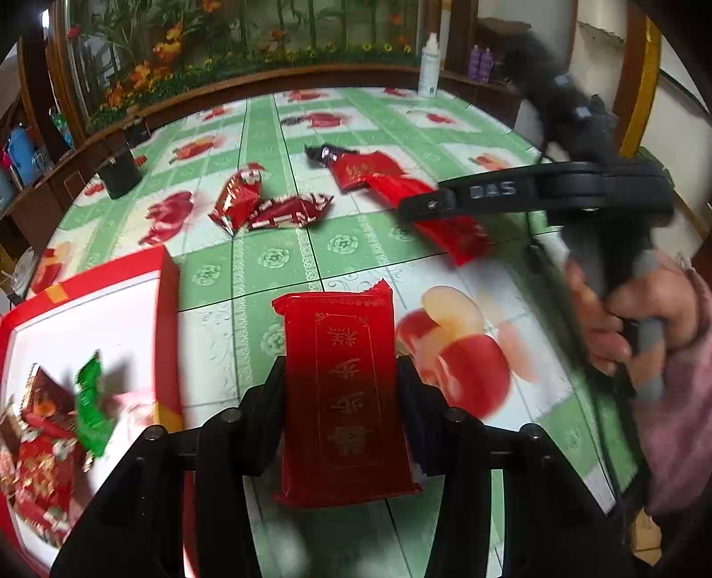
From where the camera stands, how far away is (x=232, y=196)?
199 millimetres

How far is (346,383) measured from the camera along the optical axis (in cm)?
10.2

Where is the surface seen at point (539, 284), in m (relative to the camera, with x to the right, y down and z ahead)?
(0.158, -0.005, 0.179)

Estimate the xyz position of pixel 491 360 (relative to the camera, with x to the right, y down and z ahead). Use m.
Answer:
(0.090, 0.042, 0.144)

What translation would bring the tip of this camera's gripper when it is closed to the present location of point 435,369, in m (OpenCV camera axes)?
(0.052, 0.009, 0.012)

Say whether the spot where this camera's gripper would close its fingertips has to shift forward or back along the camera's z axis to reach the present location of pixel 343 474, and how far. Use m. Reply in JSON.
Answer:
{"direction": "back", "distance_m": 0.047}

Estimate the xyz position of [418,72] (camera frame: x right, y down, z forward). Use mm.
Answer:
(376, -1096, 1012)

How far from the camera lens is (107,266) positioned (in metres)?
0.152

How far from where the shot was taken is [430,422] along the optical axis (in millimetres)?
74

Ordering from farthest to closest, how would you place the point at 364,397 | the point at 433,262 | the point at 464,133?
the point at 464,133, the point at 433,262, the point at 364,397

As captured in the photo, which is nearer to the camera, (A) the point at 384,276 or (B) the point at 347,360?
(B) the point at 347,360

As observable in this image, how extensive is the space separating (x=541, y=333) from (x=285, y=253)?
194 millimetres

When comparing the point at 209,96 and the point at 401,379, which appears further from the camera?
the point at 209,96

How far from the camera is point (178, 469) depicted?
0.060 m

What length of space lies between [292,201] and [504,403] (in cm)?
20.0

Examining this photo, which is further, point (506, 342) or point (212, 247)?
point (212, 247)

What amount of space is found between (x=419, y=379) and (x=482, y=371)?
7.1cm

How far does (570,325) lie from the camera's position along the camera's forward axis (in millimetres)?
156

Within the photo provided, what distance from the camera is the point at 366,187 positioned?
0.241 m

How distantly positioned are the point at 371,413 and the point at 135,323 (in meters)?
0.168

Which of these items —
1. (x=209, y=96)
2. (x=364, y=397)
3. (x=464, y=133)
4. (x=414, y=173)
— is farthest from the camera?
(x=209, y=96)

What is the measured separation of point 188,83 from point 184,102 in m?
0.108

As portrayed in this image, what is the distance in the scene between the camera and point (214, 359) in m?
0.145

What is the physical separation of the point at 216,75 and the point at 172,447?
4.466ft

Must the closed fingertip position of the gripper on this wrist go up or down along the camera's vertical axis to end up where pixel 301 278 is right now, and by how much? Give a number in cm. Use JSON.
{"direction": "up", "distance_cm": 4.4}

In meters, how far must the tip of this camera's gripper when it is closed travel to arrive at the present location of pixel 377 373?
0.029

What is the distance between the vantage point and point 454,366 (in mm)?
144
